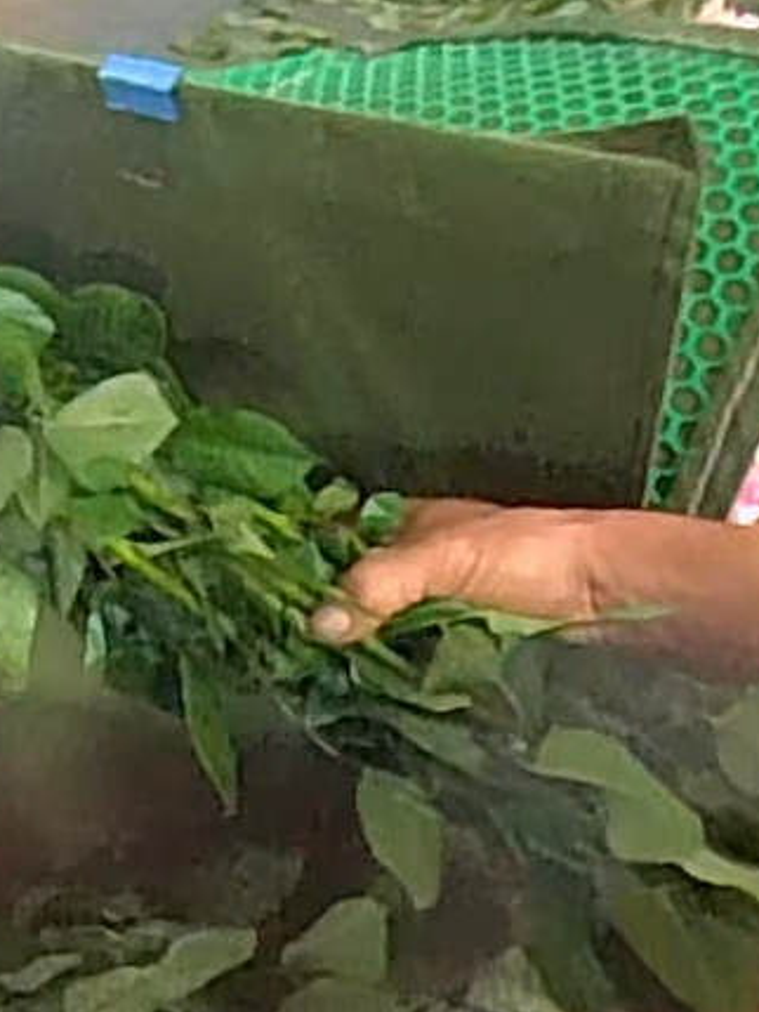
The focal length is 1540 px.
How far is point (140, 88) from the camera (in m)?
0.636
